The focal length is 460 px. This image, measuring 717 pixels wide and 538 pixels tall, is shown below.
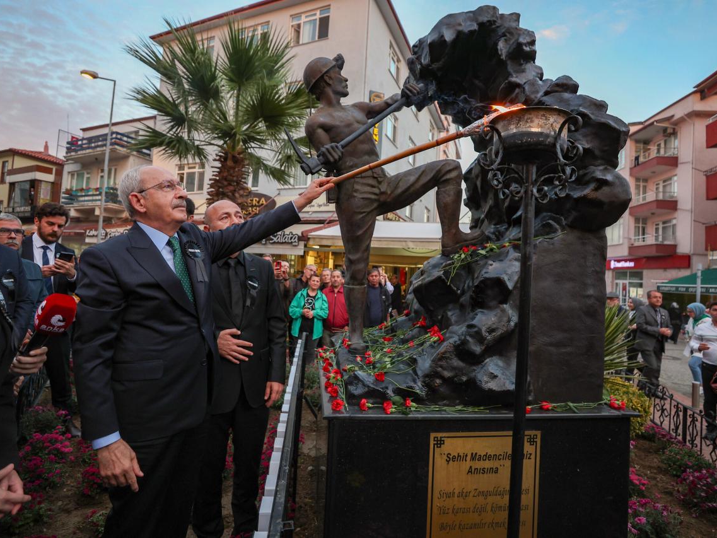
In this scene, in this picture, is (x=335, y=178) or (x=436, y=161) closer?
(x=335, y=178)

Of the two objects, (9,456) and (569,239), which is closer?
(9,456)

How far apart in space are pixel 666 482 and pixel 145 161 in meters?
29.7

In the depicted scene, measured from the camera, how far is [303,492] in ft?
13.0

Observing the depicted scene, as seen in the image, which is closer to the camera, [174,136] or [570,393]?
[570,393]

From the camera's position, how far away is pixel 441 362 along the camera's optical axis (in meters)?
2.86

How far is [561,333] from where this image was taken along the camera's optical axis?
304 centimetres

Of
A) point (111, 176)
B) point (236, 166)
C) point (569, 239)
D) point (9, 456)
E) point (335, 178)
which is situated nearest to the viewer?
point (9, 456)

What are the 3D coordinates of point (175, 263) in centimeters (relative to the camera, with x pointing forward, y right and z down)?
(215, -86, -2)

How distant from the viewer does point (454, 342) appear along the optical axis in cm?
291

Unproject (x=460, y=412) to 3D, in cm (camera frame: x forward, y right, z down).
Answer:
(272, 60, 85)

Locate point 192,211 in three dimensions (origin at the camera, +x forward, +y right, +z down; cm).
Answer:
(405, -148, -51)

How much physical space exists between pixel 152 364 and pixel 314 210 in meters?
16.4

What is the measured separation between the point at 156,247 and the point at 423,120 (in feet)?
85.1

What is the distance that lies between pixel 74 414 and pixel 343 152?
479 centimetres

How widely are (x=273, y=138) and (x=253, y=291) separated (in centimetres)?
708

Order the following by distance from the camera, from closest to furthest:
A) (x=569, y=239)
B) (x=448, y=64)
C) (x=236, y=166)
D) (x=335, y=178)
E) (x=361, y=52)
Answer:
(x=335, y=178)
(x=569, y=239)
(x=448, y=64)
(x=236, y=166)
(x=361, y=52)

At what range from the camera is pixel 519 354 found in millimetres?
2009

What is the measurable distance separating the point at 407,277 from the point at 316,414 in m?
13.9

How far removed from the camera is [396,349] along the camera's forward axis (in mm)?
3410

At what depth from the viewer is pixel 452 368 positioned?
2.84m

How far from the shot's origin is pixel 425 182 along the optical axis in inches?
136

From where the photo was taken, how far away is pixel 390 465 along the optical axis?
258 cm
